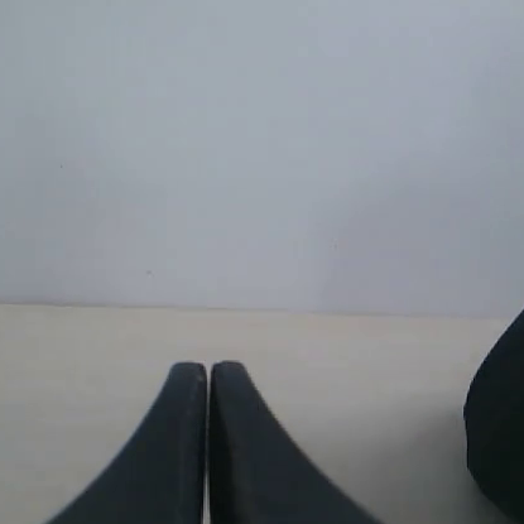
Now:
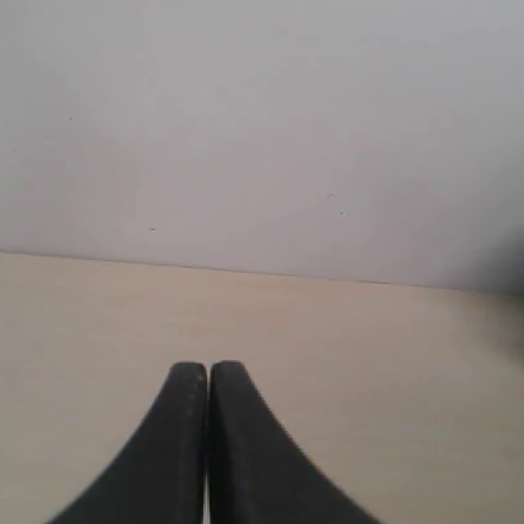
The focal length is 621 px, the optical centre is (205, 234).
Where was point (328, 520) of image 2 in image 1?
on the gripper
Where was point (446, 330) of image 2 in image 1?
[448, 367]
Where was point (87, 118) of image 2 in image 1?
[80, 172]
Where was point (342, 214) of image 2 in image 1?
[337, 254]
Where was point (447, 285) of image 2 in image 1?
[447, 320]
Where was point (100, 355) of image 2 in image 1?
[100, 413]
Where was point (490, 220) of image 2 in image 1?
[485, 253]
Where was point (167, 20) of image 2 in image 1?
[153, 75]
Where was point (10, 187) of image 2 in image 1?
[6, 243]
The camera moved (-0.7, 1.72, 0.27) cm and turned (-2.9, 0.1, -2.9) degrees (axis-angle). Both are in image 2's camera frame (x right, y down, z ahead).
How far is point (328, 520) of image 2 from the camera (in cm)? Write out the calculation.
Same point in image 1: it moves with the camera, so can't triangulate
Depth by eye ≈ 6.8 cm
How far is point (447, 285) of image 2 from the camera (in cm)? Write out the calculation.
Same point in image 1: (447, 320)
Lens distortion: small
With the camera's turn undone = (447, 320) rotated by (2.9, -0.1, 2.9) degrees = (440, 300)
Disparity in y = 300 - 285 = 15 px
Pixels from centre = 300 - 234 = 66 px
Depth = (focal length · move down - pixels from centre · move ahead) / disparity = (621 · 1.72 - 66 · 0.27) / 15 = (1068.12 - 17.82) / 15 = 1050.3 / 15 = 70.0 cm
